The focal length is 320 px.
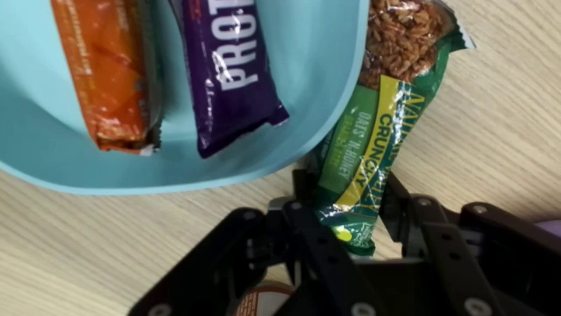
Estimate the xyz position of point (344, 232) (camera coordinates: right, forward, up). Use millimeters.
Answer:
(29, 150, -37)

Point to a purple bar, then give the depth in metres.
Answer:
(228, 83), 0.124 metres

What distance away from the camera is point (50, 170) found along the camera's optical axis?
0.495ft

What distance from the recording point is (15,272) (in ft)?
0.67

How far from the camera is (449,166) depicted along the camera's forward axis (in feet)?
0.58

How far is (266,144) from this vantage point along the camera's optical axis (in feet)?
0.51

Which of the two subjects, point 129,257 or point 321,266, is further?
point 129,257

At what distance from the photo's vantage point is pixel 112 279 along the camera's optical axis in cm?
20.6

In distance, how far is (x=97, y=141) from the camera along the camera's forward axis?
0.12 m

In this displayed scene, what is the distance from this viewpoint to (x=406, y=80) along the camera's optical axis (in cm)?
12.6

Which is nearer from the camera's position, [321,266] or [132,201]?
[321,266]

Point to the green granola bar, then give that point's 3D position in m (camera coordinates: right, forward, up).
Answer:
(385, 122), at (0.042, 0.133, 0.013)

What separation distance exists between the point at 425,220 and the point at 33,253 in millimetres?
226

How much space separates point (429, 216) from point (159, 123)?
0.403ft

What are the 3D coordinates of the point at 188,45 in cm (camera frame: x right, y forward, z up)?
(-3.6, 12.1, 4.1)

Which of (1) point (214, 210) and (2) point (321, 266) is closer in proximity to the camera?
(2) point (321, 266)

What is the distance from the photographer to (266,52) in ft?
0.44

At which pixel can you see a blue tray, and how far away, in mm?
(245, 168), 147 mm

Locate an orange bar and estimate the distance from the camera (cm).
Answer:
[107,74], 11.5 cm

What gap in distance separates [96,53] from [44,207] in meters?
0.12
